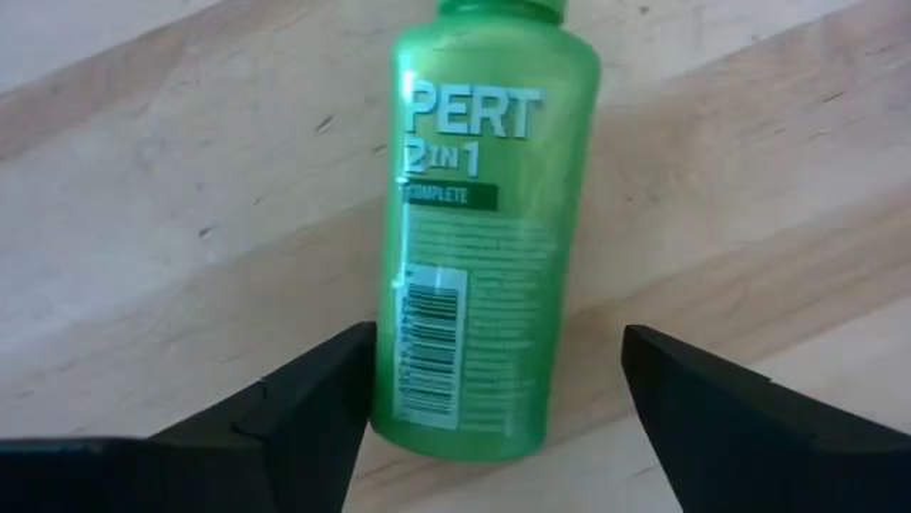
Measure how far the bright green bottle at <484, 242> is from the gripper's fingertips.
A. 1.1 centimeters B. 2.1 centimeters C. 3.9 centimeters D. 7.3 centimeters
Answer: C
